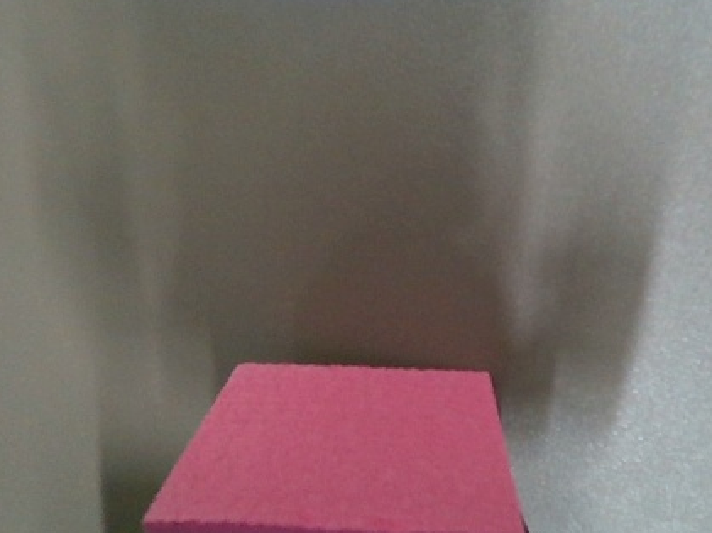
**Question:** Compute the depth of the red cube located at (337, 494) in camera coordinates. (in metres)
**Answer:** 0.110 m

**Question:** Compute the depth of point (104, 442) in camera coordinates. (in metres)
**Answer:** 0.184 m

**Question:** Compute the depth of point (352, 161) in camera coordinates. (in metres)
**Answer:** 0.147 m

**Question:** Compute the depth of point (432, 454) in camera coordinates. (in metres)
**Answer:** 0.121 m

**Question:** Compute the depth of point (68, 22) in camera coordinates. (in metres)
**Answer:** 0.156 m

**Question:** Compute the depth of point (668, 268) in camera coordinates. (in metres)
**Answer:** 0.135 m

